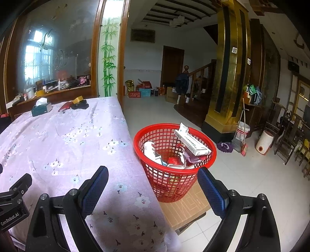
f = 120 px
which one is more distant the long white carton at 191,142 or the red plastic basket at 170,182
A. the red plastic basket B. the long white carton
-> B
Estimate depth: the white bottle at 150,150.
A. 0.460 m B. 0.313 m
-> B
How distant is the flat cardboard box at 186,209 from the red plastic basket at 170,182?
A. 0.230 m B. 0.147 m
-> B
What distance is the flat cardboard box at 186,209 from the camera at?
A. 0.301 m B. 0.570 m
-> A
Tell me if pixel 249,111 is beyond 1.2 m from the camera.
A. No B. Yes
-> B
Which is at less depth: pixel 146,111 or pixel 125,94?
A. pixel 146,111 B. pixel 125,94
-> A
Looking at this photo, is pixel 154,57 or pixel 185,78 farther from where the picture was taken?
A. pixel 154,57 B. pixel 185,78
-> A
